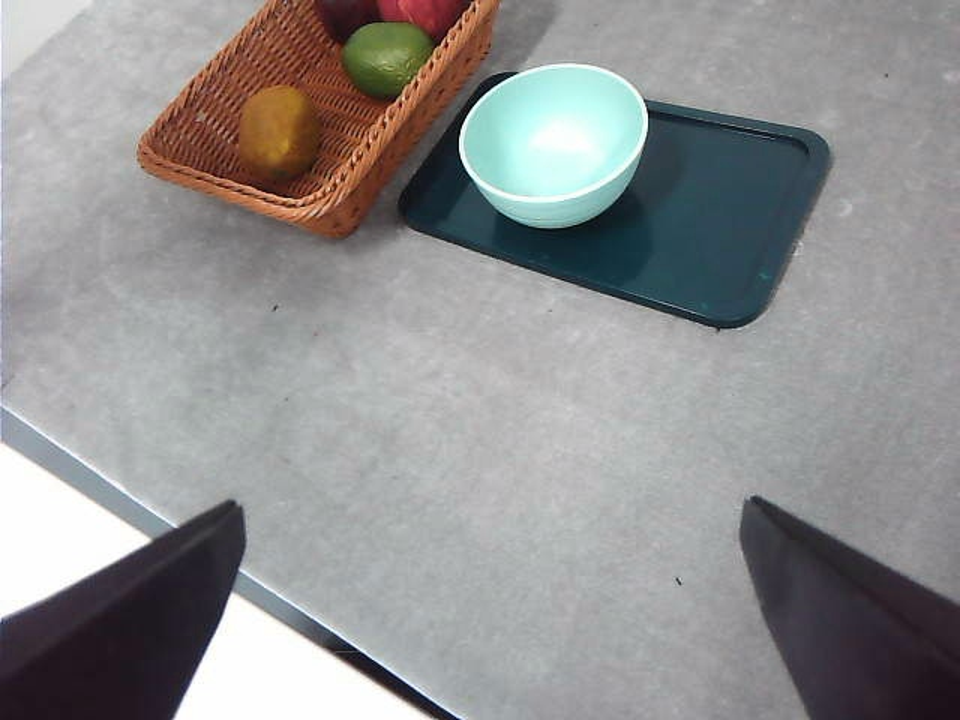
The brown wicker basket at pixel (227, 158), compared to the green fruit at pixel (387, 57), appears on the left side in the image.
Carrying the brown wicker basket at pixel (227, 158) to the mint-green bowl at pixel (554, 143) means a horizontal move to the right in the frame.
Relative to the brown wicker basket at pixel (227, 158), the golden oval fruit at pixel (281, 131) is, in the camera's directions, 62 millimetres right, 3 millimetres up and 58 millimetres back.
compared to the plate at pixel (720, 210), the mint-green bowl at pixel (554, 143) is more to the left in this shot.
